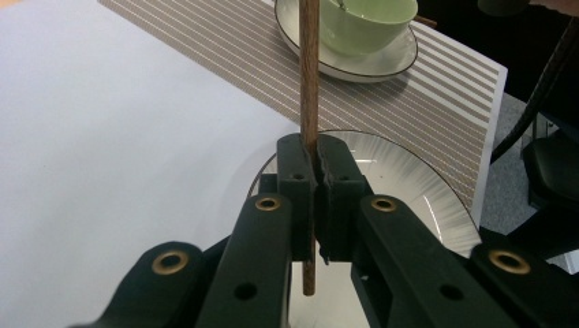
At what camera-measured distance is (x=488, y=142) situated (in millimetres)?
346

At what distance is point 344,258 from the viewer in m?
0.088

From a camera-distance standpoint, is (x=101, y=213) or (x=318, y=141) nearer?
(x=318, y=141)

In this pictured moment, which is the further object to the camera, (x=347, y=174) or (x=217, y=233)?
(x=217, y=233)

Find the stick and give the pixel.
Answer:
(310, 75)

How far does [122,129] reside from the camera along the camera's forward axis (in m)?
0.250

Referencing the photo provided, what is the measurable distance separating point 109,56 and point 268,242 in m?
0.307

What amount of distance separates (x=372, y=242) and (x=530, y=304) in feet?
0.096

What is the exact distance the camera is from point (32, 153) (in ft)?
0.732

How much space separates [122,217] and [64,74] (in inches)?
6.09

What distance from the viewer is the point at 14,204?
203mm

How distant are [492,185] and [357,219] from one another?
148.2cm

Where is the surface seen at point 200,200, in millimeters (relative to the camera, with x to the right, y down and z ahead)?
(-70, 29, 233)

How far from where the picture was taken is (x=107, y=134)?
0.803 ft

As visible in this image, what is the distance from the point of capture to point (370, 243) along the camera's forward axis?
0.070m

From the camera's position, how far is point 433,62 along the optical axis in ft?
1.325

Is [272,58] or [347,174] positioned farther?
[272,58]

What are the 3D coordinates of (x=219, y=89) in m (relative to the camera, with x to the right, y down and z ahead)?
(-0.070, -0.074, 0.296)
